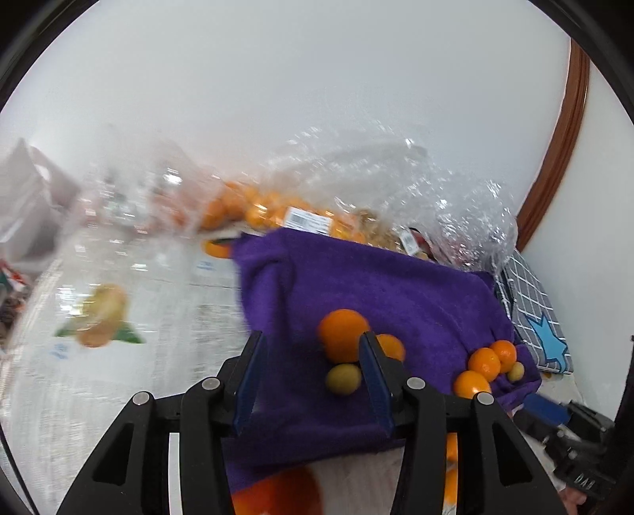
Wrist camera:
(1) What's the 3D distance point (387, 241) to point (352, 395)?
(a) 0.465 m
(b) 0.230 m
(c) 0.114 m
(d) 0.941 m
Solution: (b) 0.230 m
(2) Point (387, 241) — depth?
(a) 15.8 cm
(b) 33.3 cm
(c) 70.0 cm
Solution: (b) 33.3 cm
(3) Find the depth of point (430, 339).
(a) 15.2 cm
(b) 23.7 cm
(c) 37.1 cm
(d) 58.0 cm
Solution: (b) 23.7 cm
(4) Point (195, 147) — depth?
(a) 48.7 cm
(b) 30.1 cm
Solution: (b) 30.1 cm
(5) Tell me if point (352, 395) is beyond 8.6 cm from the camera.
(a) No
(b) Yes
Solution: (b) Yes
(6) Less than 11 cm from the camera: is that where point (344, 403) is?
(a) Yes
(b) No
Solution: (b) No
